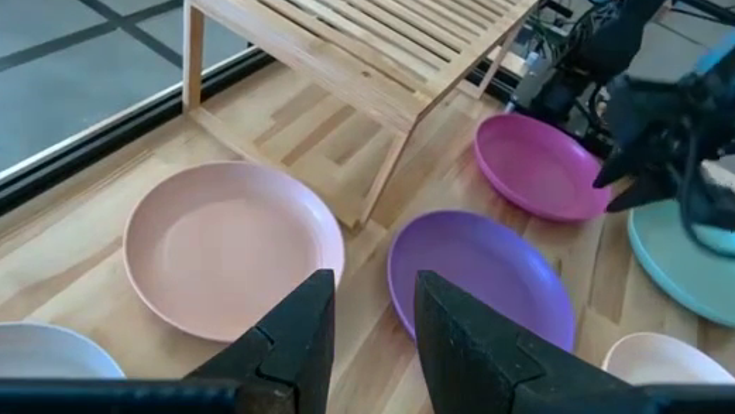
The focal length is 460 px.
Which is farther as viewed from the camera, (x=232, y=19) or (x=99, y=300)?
(x=232, y=19)

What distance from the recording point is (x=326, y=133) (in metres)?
0.583

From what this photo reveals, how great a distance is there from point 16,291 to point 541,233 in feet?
1.805

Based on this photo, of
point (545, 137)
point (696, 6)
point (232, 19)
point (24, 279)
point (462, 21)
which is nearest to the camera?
point (24, 279)

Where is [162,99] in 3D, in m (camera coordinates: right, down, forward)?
(-0.236, -0.123, 0.511)

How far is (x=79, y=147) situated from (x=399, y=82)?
1.051 feet

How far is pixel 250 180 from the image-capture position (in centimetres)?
47.7

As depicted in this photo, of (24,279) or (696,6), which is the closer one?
(24,279)

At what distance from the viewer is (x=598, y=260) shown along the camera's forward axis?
1.905ft

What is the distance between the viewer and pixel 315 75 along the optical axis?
0.395 m

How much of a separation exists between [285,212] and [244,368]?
1.401 feet

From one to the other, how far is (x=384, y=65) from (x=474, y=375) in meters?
0.359

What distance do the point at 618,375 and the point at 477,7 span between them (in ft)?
1.403

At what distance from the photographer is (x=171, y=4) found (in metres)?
2.195

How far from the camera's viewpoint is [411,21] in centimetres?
47.1

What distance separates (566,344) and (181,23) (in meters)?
2.226

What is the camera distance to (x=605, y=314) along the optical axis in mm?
525

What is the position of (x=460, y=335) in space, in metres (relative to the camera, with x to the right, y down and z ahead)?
(0.015, 0.021, 0.077)

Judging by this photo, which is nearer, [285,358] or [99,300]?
[285,358]

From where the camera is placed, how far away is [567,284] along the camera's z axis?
0.537m

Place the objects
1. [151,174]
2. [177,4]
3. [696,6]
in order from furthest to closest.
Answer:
[177,4] > [696,6] > [151,174]

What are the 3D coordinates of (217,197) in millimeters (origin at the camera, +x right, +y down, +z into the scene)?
(-156, -10, 466)

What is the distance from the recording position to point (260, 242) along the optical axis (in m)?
0.447
